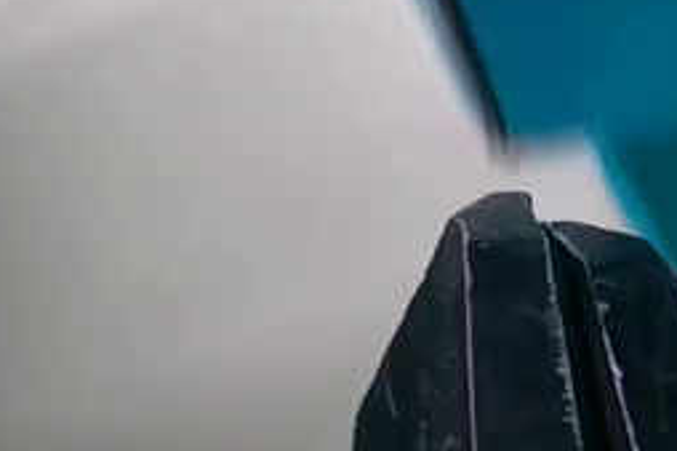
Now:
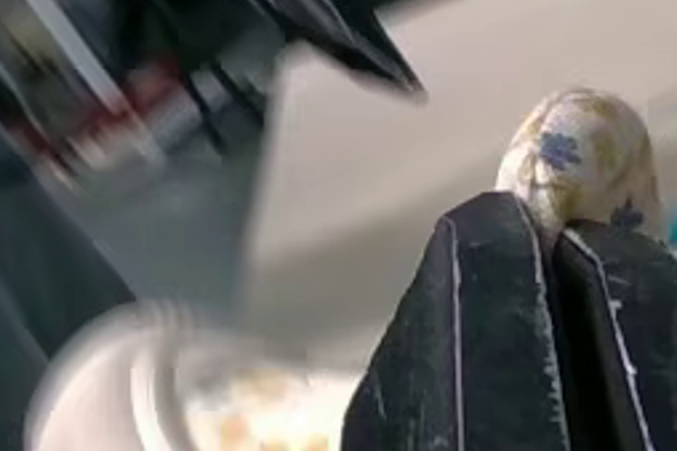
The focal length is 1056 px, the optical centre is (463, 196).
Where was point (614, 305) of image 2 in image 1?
on the gripper
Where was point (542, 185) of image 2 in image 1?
moved
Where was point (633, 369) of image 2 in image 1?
on the gripper
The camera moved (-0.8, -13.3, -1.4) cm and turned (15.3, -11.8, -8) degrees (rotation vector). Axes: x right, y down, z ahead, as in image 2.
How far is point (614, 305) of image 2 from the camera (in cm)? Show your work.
In image 1: it moves with the camera, so can't triangulate
Depth by eye: about 7.4 cm
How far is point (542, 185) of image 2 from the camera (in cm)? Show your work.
In image 1: it moved, so can't triangulate
Depth by eye: about 9.7 cm
